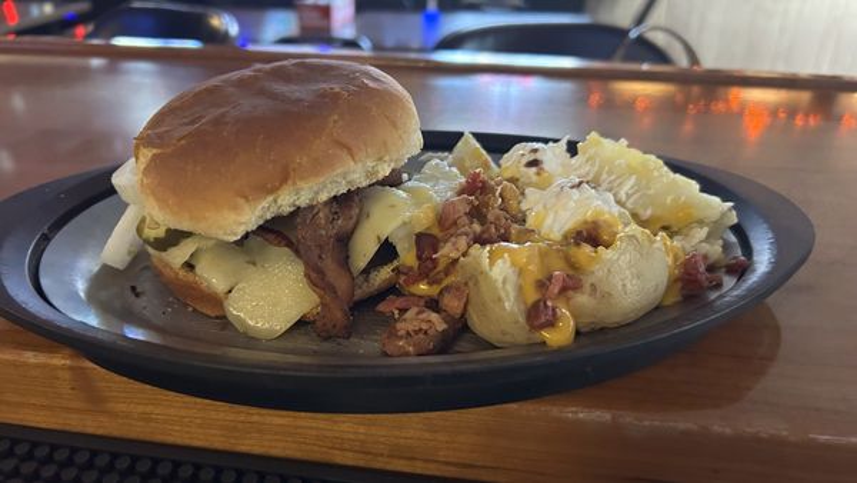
- Measure the top bun located at [272, 143] for me, longest side. No need to be exact.
- approximately 11 cm
- Estimate the sandwich located at [267, 192]'s real width, not how big it looks in the image. No need to be exact.
- approximately 11 cm
- The top bun located at [272, 143] — depth? No need to be exact.
- approximately 45 cm
